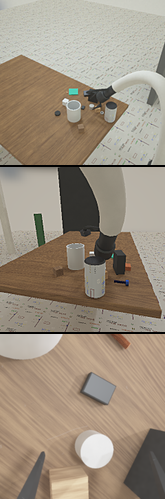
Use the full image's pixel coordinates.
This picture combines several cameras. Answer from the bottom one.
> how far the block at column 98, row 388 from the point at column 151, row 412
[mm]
74 mm
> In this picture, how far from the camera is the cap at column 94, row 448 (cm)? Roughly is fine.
15 cm
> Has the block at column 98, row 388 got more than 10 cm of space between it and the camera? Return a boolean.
true
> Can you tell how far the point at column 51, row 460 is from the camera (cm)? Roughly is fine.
17 cm
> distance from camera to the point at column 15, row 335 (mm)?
100 mm
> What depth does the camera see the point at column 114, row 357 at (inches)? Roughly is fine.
7 in
